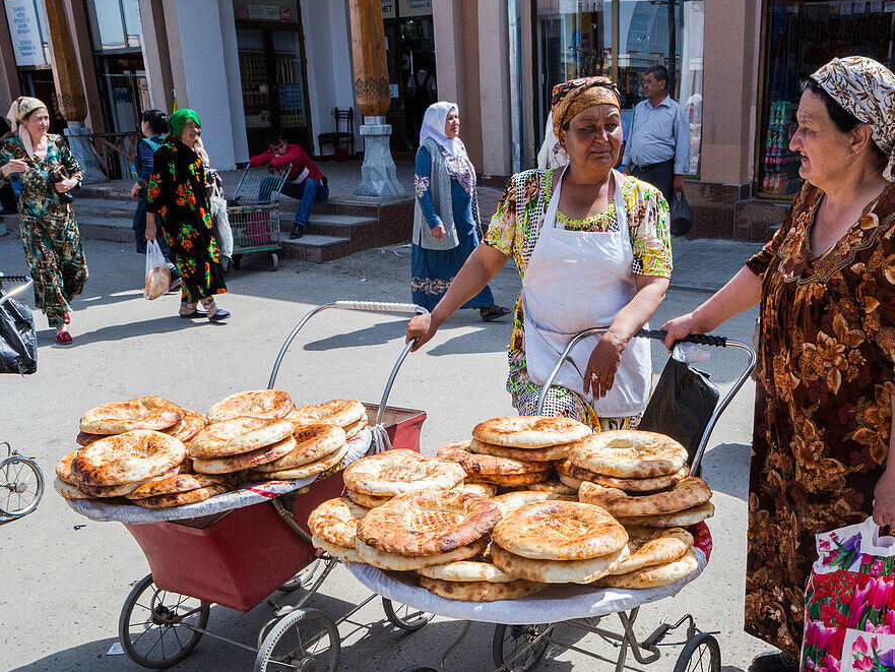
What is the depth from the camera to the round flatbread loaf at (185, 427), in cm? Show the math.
Edge pixels: (161, 431), (208, 421)
True span across the view ≈ 18.0 cm
Apparent span = √((208 − 161)² + (431 − 421)²) = 48 px
Focal length ≈ 850 px
Depth = focal length × true span / apparent span = 850 × 18.0 / 48 = 318.8 cm
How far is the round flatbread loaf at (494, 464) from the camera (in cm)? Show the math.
Edge pixels: (439, 449), (547, 478)
True span across the view ≈ 35.6 cm
Apparent span = √((547 − 439)² + (478 − 449)²) = 112 px
Depth = focal length × true span / apparent span = 850 × 35.6 / 112 = 270.2 cm
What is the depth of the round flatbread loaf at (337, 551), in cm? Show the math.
Edge pixels: (311, 542), (362, 559)
True span across the view ≈ 15.1 cm
Apparent span = √((362 − 311)² + (559 − 542)²) = 54 px
Depth = focal length × true span / apparent span = 850 × 15.1 / 54 = 237.7 cm
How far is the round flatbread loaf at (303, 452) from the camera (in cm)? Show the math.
Edge pixels: (257, 468), (345, 438)
True span across the view ≈ 31.9 cm
Apparent span = √((345 − 257)² + (468 − 438)²) = 93 px
Depth = focal length × true span / apparent span = 850 × 31.9 / 93 = 291.6 cm
